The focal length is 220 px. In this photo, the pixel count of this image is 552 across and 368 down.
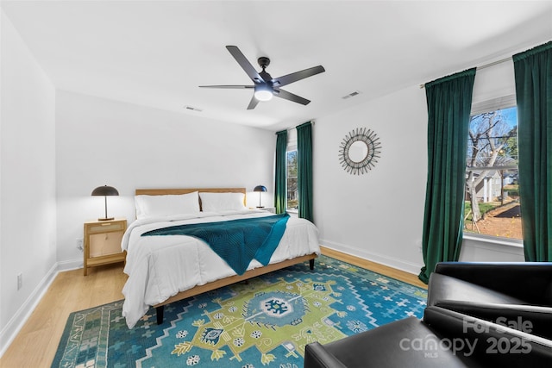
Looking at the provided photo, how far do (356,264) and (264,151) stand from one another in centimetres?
329

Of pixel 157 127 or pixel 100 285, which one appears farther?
pixel 157 127

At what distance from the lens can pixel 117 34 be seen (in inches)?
80.9

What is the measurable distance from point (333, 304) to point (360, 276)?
893mm

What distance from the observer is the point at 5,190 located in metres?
1.80

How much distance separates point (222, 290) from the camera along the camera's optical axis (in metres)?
2.59

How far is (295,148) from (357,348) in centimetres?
458

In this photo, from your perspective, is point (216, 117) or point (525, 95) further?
point (216, 117)

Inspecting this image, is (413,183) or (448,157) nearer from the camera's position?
(448,157)

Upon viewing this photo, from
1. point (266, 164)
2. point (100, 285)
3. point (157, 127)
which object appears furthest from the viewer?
point (266, 164)

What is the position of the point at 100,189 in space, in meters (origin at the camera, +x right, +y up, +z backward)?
(-2.43, -0.07, -3.09)

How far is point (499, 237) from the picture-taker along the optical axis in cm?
251

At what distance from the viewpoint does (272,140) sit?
566 centimetres

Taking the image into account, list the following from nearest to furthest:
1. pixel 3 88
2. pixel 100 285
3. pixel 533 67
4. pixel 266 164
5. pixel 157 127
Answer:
pixel 3 88, pixel 533 67, pixel 100 285, pixel 157 127, pixel 266 164

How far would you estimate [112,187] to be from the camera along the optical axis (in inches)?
132

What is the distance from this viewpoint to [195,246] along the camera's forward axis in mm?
2184

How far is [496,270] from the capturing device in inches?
62.3

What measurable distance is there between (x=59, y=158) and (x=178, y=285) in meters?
2.86

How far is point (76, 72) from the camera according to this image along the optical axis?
9.05 feet

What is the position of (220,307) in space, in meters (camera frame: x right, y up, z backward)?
(-0.56, -1.24, -2.24)

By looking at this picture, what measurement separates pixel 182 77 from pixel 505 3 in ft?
10.5

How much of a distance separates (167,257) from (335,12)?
2514mm

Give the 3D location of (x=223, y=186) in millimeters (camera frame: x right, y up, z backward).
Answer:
(-1138, -56, -4867)
